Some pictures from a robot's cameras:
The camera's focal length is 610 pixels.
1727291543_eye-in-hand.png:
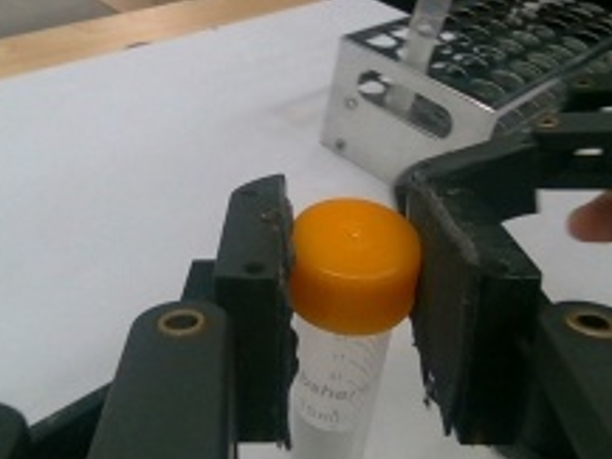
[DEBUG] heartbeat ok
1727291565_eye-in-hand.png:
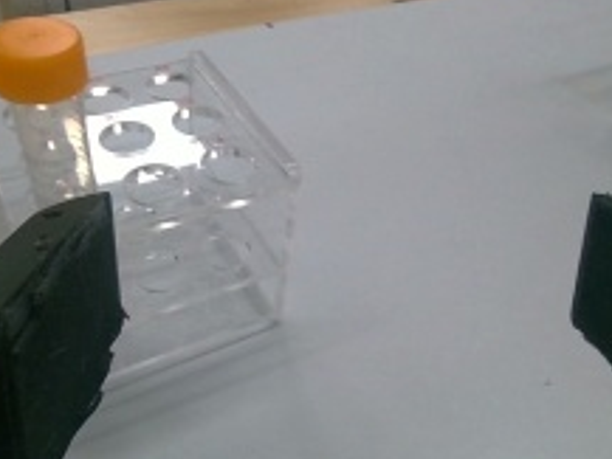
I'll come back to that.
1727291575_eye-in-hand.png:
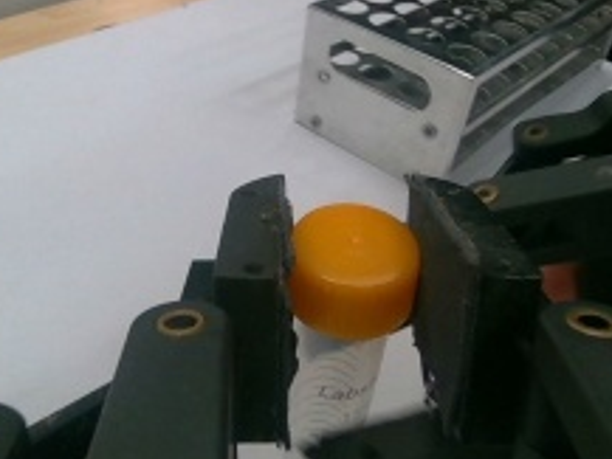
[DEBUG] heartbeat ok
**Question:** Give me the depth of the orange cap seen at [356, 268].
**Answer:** 9.5 cm

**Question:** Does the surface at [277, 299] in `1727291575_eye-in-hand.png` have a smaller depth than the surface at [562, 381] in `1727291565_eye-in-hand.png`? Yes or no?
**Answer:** Yes

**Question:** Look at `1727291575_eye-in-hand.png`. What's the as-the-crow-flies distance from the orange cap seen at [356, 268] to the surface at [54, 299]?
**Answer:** 19.5 cm

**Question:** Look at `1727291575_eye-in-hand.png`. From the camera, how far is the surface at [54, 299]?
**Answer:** 25.3 cm

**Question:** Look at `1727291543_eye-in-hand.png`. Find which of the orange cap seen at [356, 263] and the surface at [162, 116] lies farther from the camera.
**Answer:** The surface at [162, 116]

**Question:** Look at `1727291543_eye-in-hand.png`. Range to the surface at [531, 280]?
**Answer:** 7.7 cm

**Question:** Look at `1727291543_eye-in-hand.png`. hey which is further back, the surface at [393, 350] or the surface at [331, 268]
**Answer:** The surface at [393, 350]

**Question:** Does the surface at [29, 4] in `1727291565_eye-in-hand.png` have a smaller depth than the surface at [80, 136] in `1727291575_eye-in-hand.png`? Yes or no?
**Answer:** No

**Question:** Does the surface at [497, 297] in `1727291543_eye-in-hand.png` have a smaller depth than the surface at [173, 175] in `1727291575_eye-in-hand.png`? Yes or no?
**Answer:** Yes

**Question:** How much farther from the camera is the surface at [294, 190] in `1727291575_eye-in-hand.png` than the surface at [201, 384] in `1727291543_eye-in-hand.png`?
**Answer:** 26.3 cm

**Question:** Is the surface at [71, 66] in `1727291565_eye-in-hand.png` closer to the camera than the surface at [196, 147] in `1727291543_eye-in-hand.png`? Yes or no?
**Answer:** Yes

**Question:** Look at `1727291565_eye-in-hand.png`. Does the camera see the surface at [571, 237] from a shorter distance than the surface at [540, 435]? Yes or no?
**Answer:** No

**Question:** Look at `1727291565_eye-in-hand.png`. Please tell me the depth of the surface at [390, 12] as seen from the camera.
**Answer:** 43.6 cm

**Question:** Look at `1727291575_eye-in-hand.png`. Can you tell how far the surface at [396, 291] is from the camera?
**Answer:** 9.5 cm

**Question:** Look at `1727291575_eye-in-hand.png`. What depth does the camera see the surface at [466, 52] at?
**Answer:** 30.6 cm

